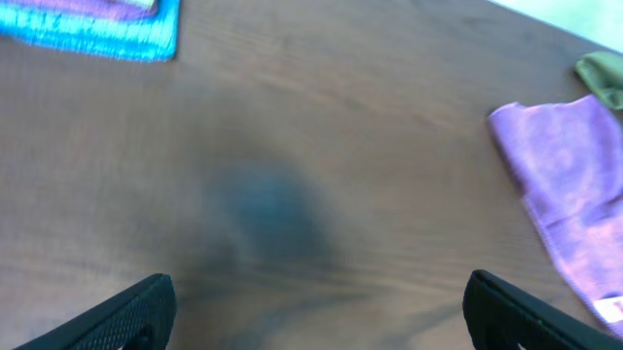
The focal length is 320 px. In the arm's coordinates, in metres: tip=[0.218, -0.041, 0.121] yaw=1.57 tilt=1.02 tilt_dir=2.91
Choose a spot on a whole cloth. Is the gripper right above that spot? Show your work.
Whole cloth: pixel (139, 40)
Where the gripper would land: (239, 323)
Offset right in the picture ≈ -0.108 m
Offset up in the picture ≈ 0.200 m
Picture right, in the arm's axes = (cos(yaw), sin(yaw)) = (cos(1.57), sin(1.57)) = (0.001, 1.000)
Picture up, in the arm's axes = (-sin(yaw), cos(yaw)) = (-1.000, 0.001)
Move = offset right × picture right + offset up × picture up = -0.108 × (0.001, 1.000) + 0.200 × (-1.000, 0.001) = (-0.200, -0.108) m
Target = tip + move = (0.218, -0.041) + (-0.200, -0.108) = (0.018, -0.149) m
Length of the move = √((-0.200)² + (-0.108)²) = 0.227 m
Lined up (within 0.02 m)? 0.227 ≥ 0.02, so no
